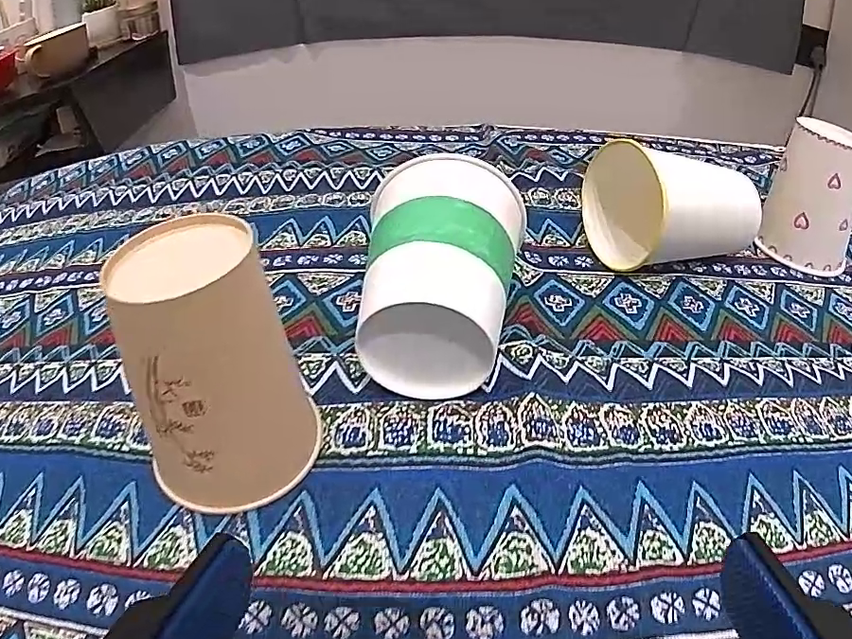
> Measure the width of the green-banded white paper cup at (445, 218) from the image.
0.055 m
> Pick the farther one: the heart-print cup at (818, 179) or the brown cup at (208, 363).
the heart-print cup
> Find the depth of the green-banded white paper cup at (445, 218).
0.226 m
